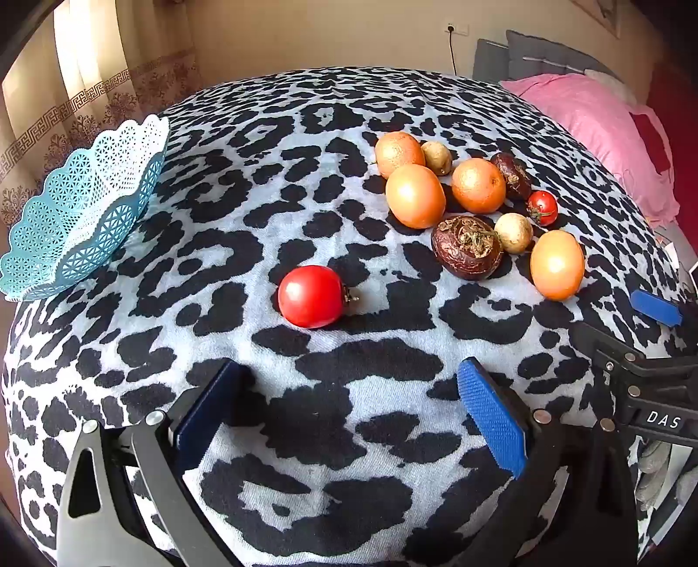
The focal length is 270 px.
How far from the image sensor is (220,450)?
86mm

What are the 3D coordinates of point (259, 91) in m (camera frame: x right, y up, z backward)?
(-0.137, 0.307, -0.325)

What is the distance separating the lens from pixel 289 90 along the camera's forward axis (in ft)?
1.017

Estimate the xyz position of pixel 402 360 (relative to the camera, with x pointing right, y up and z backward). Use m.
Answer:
(0.024, -0.032, -0.113)

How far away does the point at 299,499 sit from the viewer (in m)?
0.079

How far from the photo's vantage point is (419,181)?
0.141 metres

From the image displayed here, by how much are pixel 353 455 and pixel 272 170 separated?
0.651 ft

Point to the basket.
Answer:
[83,205]

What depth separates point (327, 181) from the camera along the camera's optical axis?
0.186m

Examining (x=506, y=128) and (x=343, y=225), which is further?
(x=506, y=128)

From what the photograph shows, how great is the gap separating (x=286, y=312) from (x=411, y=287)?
0.064 meters

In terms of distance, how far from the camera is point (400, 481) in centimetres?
8.2

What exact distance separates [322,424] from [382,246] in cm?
9.9

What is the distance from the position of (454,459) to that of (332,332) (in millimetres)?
79

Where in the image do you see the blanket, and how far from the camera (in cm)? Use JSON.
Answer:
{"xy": [306, 183], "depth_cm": 18.4}

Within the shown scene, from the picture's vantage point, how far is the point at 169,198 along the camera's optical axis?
183mm

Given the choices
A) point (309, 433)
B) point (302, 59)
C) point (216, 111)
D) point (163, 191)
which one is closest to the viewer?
point (309, 433)

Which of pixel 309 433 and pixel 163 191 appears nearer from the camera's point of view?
pixel 309 433

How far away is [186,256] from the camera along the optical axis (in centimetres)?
14.9
